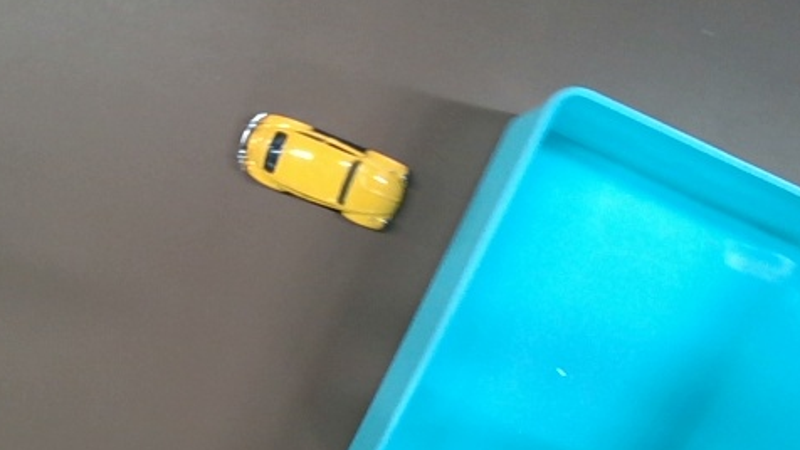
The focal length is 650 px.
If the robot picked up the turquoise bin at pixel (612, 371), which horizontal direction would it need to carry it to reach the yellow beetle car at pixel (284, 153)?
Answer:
left
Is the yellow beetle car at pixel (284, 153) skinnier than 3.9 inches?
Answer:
yep
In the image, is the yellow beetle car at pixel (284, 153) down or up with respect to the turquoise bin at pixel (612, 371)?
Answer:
up
